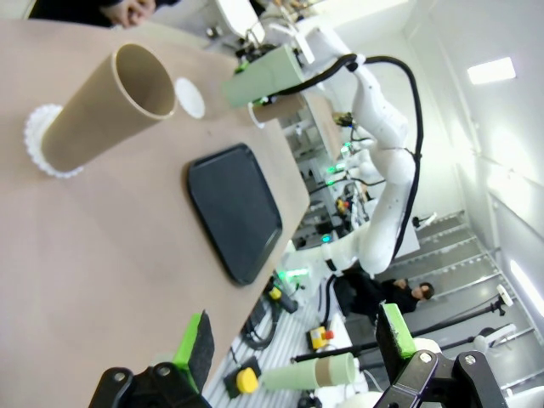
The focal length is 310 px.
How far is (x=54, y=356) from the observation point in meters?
0.228

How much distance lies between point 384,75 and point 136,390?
4.950m

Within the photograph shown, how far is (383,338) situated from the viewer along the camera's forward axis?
0.110 m

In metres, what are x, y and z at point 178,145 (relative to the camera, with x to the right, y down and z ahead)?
(-0.171, -0.116, 0.544)

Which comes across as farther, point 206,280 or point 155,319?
point 206,280

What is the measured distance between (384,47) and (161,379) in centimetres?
511.5

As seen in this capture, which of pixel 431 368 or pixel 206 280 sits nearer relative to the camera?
pixel 431 368

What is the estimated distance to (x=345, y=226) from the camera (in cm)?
284.4

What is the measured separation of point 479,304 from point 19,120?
4.643 meters

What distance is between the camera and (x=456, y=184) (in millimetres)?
4478

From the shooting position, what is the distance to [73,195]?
0.313 m

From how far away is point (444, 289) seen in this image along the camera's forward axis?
3.893 meters

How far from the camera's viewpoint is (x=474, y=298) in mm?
3559

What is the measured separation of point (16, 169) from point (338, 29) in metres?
3.920

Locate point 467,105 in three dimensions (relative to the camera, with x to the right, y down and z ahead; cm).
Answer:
(261.4, -137.5, 339.3)

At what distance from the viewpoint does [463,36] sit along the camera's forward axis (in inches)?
107.37

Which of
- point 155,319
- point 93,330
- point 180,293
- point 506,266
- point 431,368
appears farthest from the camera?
point 506,266

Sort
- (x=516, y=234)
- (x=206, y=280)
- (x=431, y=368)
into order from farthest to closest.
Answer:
1. (x=516, y=234)
2. (x=206, y=280)
3. (x=431, y=368)

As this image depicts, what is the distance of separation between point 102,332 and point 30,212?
154 millimetres

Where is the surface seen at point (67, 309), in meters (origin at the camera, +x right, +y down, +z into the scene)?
(-0.215, 0.106, 0.263)

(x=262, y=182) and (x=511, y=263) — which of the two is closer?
(x=262, y=182)

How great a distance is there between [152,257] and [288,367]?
569 millimetres

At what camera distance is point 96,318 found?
0.960ft
